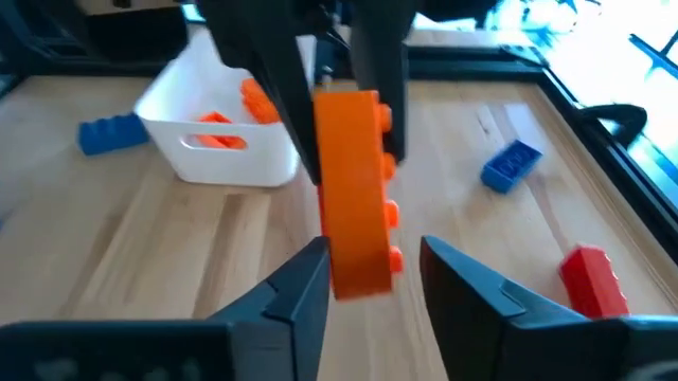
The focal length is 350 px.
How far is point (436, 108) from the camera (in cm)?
46.2
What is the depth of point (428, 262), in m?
0.095
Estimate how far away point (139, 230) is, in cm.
30.9
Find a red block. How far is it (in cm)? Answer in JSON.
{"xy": [587, 274], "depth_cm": 26.2}
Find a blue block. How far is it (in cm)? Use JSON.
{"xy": [512, 163], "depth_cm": 36.2}
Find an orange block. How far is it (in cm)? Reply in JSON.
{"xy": [358, 215], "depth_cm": 11.1}
